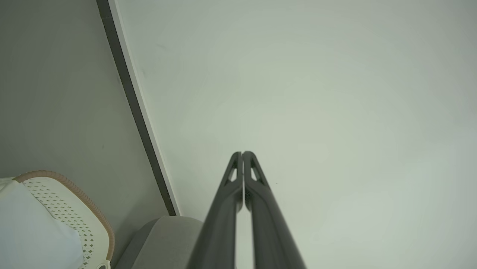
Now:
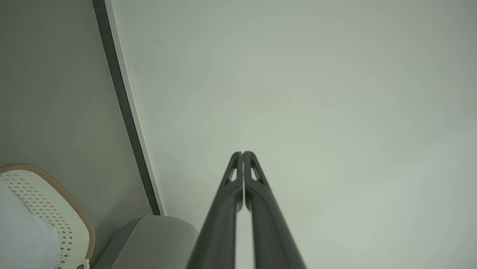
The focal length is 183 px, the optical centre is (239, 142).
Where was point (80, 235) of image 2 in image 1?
[100, 237]
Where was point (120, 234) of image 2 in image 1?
[139, 236]
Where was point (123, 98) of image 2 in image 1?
[134, 104]
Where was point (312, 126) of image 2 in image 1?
[324, 120]
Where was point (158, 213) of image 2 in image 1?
[173, 213]
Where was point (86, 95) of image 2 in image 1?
[99, 103]
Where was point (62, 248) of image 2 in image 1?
[84, 250]
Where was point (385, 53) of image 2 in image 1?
[396, 40]
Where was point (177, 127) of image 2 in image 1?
[187, 129]
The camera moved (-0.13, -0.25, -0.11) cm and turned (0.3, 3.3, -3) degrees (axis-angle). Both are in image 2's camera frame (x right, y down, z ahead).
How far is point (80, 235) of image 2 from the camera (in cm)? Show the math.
Same point in image 1: (100, 237)
Lens distortion: too large to triangulate
Depth by eye ~ 40.8 cm
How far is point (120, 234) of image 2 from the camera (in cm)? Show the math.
Same point in image 1: (139, 236)
Lens distortion: small
With the camera's turn undone = (139, 236) rotated by (-0.3, -3.3, 3) degrees = (119, 235)
Disparity in x = 119 - 120 = -1 px, too small to triangulate
Depth by eye ~ 67.2 cm
